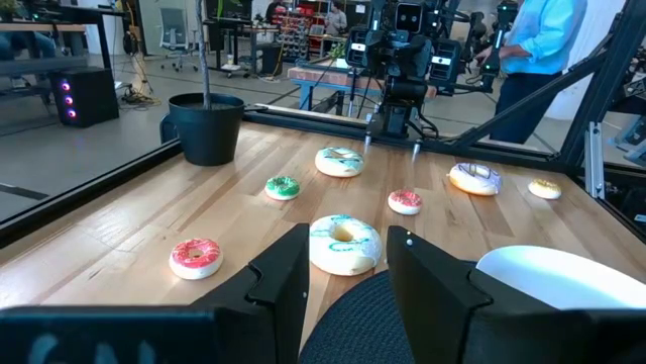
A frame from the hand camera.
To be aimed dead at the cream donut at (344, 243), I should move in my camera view down.
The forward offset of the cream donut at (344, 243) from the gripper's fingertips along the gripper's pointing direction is 203 millimeters.
